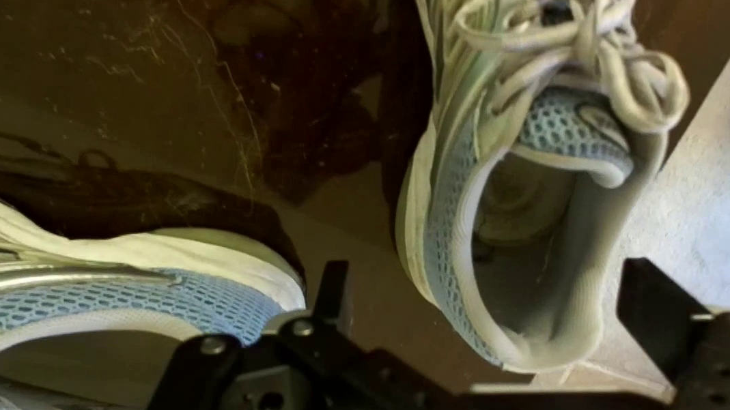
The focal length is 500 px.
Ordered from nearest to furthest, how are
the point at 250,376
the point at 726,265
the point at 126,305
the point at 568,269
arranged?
the point at 250,376 → the point at 126,305 → the point at 568,269 → the point at 726,265

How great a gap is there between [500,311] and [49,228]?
0.702 feet

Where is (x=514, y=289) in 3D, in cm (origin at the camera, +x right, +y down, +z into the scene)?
(6.8, 3.8, 22.3)

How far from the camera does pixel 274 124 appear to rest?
24.8 centimetres

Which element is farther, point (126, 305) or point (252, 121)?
point (252, 121)

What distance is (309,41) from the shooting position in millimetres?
240

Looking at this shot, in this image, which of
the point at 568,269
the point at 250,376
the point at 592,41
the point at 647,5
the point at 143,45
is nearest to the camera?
the point at 250,376

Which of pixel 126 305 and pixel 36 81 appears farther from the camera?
pixel 36 81

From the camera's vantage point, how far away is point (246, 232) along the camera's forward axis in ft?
0.860

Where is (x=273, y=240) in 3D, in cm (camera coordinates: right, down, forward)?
(-4.8, 1.9, 26.5)

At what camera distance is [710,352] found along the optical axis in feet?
0.308

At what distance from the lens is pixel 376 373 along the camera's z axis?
9.1cm

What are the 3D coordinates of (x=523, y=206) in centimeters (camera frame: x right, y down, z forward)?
(7.3, 0.1, 22.6)

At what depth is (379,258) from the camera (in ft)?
0.907

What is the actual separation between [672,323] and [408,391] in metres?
0.083

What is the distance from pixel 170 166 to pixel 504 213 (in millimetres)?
160

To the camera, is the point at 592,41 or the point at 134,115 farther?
the point at 134,115

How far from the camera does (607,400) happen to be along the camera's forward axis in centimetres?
9.0

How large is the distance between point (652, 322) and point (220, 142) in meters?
0.197

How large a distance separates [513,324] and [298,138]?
13.4 cm

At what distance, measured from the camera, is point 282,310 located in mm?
229

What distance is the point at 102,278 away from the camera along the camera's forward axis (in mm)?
185

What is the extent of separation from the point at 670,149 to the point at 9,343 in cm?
32.4
